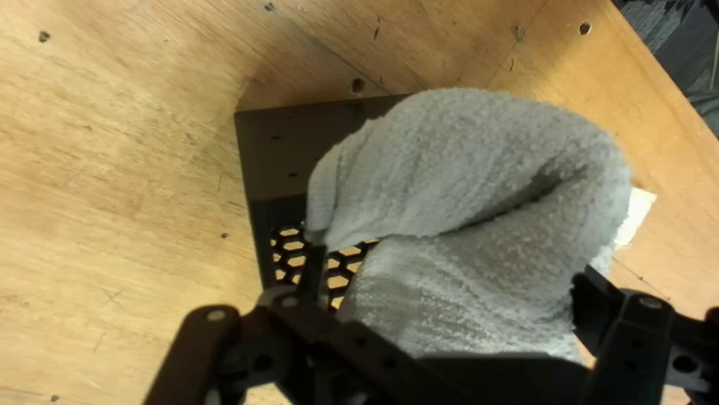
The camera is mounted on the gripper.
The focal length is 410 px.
How far does the towel at (471, 163) lie from the point of view of this shot (meters)? Round it.
=> Maybe 0.13 meters.
So how far away from us is point (287, 80) in this picture (meters)? Round it.
=> About 0.25 meters from the camera.
Camera-to-point (58, 253) range (meters)? Round it.
=> 0.25 meters or so.
If I drew a straight line from the towel at (471, 163) to point (58, 253), how long would it be (meters)? Round it.
=> They're about 0.26 meters apart.
Give the depth of point (76, 204) relative to the camera. Use meters. Round it.
=> Depth: 0.25 meters.
